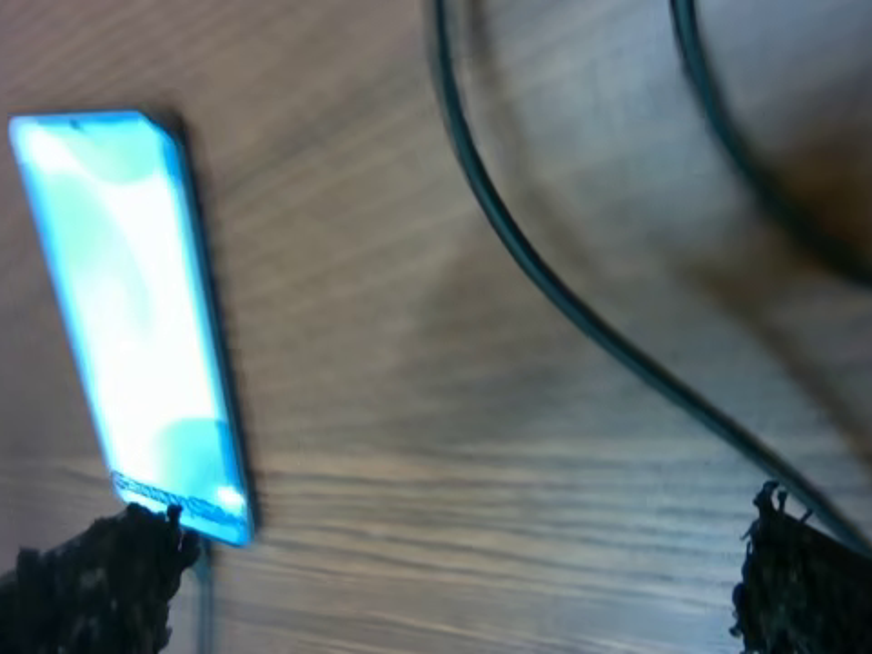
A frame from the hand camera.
The end effector reaches the phone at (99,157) with its fingertips after moving 4.6 inches left, 1.7 inches up and 4.6 inches forward.
